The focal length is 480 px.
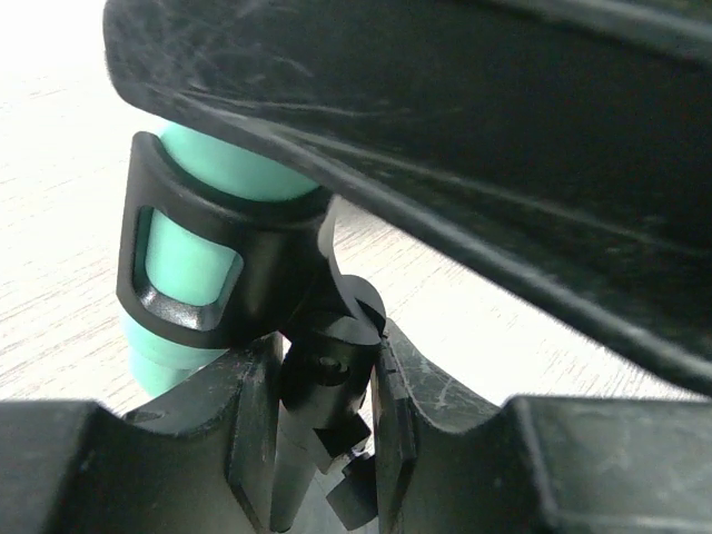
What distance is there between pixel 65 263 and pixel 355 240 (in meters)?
0.214

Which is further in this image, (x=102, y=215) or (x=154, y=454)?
(x=102, y=215)

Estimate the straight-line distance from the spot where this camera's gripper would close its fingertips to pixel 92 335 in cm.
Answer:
21.3

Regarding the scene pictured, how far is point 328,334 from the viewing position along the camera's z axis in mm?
116

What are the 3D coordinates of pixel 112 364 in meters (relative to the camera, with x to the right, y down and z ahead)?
(-0.148, 0.059, 0.283)

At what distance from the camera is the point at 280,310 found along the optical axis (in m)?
0.112

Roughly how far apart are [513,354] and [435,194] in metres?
0.319

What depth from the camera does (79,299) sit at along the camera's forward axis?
306 mm

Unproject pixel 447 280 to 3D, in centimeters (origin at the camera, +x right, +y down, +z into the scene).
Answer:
(7.2, 1.1, 38.5)

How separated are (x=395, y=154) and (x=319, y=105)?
0.012 m

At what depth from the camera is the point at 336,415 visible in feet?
0.409

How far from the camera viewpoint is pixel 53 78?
0.446 m

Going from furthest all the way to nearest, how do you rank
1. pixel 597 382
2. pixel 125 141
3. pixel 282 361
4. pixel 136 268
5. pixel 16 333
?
1. pixel 125 141
2. pixel 597 382
3. pixel 16 333
4. pixel 282 361
5. pixel 136 268

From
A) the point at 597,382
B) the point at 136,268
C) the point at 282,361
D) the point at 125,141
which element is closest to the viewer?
the point at 136,268

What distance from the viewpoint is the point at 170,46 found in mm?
66

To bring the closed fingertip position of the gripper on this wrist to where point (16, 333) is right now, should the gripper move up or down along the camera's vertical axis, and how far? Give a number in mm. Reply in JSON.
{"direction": "down", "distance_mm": 22}

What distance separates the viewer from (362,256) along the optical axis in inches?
15.05

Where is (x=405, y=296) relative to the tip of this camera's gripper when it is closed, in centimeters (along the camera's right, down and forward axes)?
(4.7, 0.4, 21.7)

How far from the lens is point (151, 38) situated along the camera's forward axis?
0.219 ft

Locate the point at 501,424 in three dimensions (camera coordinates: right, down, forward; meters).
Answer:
(0.012, 0.013, 0.040)

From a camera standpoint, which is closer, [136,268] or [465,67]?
[465,67]

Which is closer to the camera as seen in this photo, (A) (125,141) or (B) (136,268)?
(B) (136,268)

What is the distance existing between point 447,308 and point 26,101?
413mm

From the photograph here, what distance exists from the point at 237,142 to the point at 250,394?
0.047m

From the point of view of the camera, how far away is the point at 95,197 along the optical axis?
0.364m

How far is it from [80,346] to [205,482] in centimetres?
27.5

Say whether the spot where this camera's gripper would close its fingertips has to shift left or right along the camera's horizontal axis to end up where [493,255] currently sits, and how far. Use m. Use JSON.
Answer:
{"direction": "right", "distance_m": 0.025}
